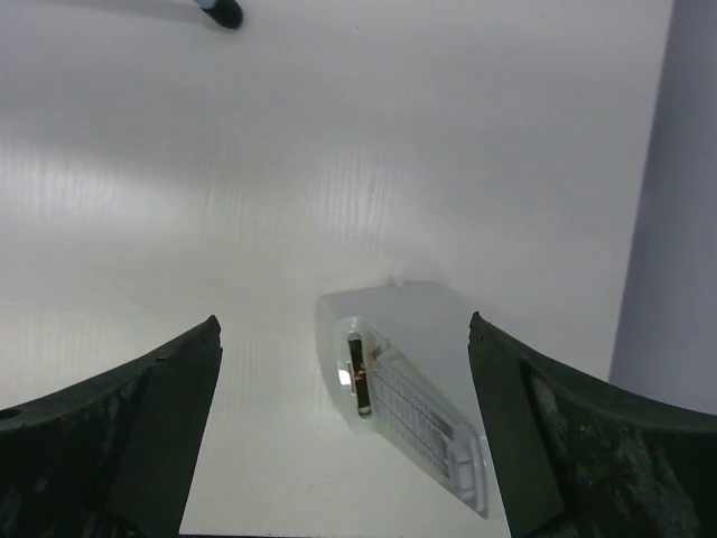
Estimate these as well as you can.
Depth-wise, of pixel x=50, y=272 and pixel x=681, y=100, the nearer is pixel x=50, y=272.
Depth-wise, of pixel x=565, y=270 and pixel x=27, y=503, the nearer is pixel x=27, y=503.
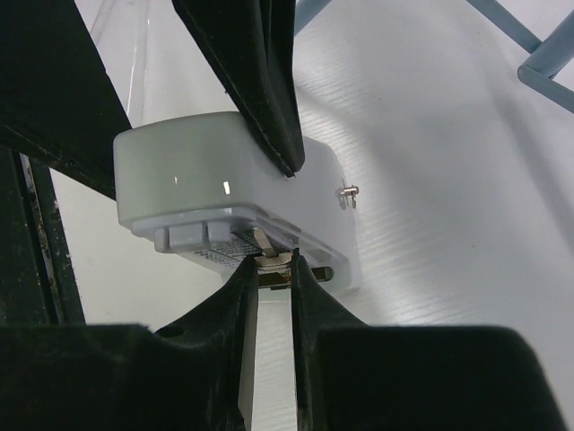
Depth-wise, of pixel x=521, y=231 and pixel x=152, y=142, the nearer is pixel x=152, y=142.
Depth-wise, of pixel x=303, y=276 and pixel x=292, y=252, the nearer is pixel x=303, y=276.
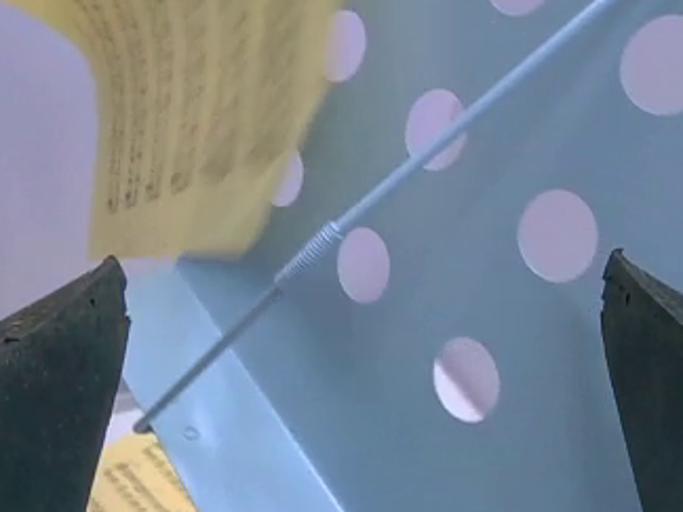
Depth-wise, of pixel x=222, y=416 and pixel x=570, y=28, the nearer is pixel x=570, y=28.
Depth-wise, of pixel x=41, y=76 and pixel x=211, y=508, the nearer is pixel x=211, y=508.
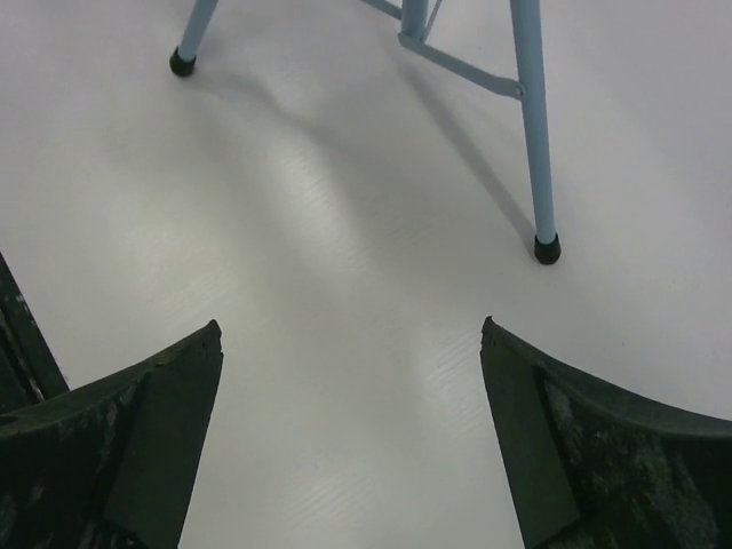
Depth-wise, of pixel x=177, y=438 and pixel x=482, y=32, the nearer is pixel x=177, y=438.
